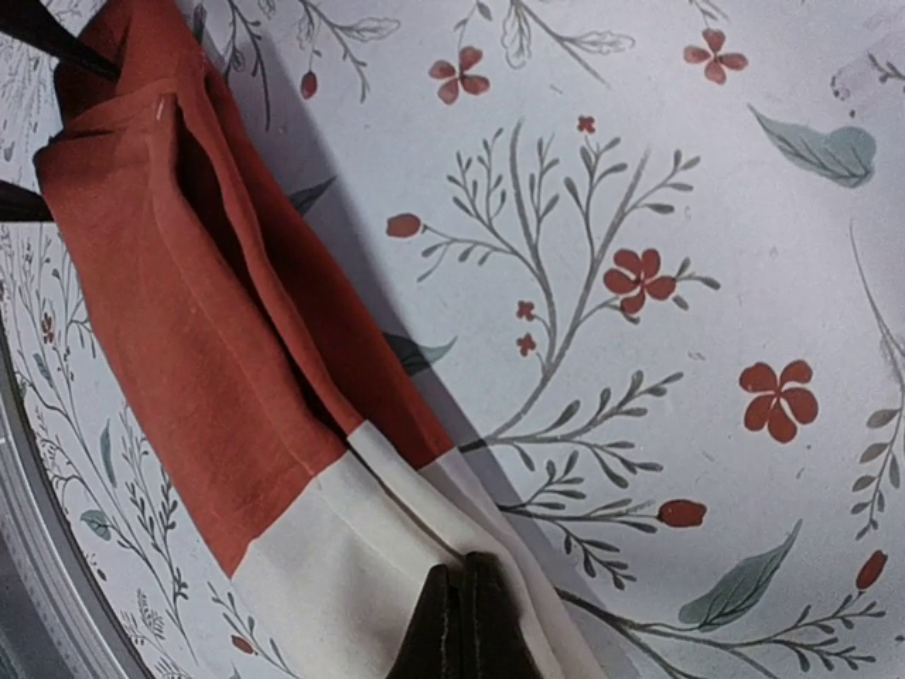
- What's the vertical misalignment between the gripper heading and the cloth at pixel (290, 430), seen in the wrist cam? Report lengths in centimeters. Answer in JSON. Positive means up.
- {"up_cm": 2.6}
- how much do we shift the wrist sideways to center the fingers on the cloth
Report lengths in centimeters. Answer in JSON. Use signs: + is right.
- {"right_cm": -3.7}
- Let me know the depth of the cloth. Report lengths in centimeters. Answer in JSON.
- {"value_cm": 10.0}
